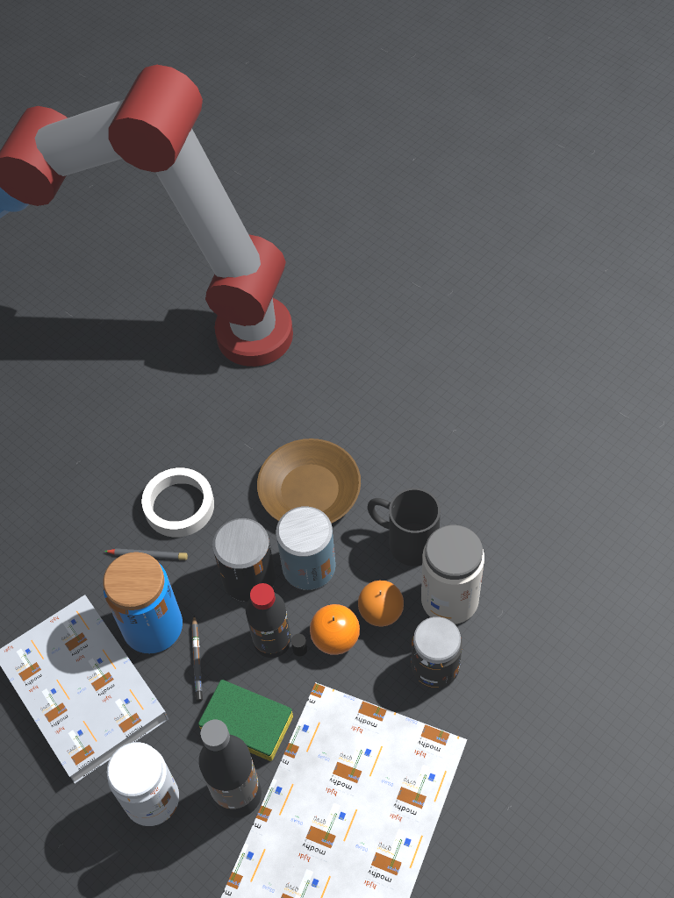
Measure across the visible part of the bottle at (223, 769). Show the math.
Physical size ≈ 5.8 cm
Opposite edges: (203, 776), (251, 760)
Size in the image = √((251 - 203)² + (776 - 760)²) = 51 px
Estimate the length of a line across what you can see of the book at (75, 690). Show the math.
Physical size ≈ 13.9 cm
Opposite edges: (34, 718), (126, 656)
Size in the image = √((126 - 34)² + (718 - 656)²) = 111 px
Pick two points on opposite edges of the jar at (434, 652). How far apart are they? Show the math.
Physical size ≈ 6.2 cm
Opposite edges: (412, 652), (461, 652)
Size in the image = 461 - 412 = 49 px
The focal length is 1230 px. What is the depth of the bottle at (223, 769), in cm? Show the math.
Distance = focal length · physical size / size in the image = 1230 · 5.8 / 51 = 139.9 cm
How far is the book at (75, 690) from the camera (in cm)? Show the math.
Distance = focal length · physical size / size in the image = 1230 · 13.9 / 111 = 154.0 cm
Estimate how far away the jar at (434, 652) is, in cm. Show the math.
Distance = focal length · physical size / size in the image = 1230 · 6.2 / 49 = 155.6 cm
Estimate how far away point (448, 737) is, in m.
1.57
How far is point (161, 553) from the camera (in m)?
1.71
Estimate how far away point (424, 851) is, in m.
1.49
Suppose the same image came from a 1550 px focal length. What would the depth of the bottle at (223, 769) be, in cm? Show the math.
Distance = focal length · physical size / size in the image = 1550 · 5.8 / 51 = 176.3 cm
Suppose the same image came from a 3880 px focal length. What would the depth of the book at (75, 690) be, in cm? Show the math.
Distance = focal length · physical size / size in the image = 3880 · 13.9 / 111 = 485.9 cm
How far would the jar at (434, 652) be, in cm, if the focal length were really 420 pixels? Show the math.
Distance = focal length · physical size / size in the image = 420 · 6.2 / 49 = 53.1 cm
